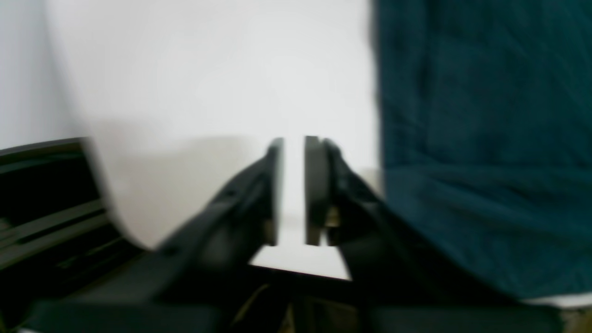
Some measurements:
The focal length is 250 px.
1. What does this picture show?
A dark gripper reaches over a white surface with a dark teal piece of fabric lying on its right side.
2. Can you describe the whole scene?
A plain white surface fills much of the view, with a dark teal cloth spread over its right side and hanging past the near edge. The dark, blurry fingers of a gripper come in from the bottom. At the lower left, beyond the edge of the surface, there is a blurry black object.
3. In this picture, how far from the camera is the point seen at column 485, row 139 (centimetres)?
About 13.3 centimetres
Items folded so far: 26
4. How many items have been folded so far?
26 items
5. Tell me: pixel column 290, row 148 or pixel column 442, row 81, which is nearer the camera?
Pixel column 442, row 81
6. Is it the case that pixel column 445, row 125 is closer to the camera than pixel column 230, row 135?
Yes
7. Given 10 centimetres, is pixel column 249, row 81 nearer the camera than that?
No
